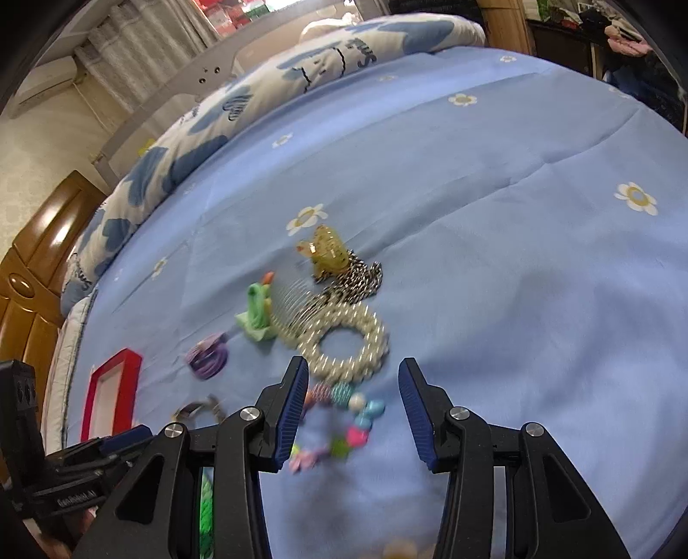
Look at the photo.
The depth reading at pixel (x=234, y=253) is 0.290 m.
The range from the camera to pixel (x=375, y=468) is 0.119 m.
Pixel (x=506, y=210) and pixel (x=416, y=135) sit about 0.176 m from each other.
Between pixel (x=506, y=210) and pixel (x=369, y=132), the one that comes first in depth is pixel (x=506, y=210).
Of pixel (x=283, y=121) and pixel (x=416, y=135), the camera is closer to pixel (x=416, y=135).
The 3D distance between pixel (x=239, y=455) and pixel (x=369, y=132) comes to 0.393 m.
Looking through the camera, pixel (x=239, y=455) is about 0.061 m away.
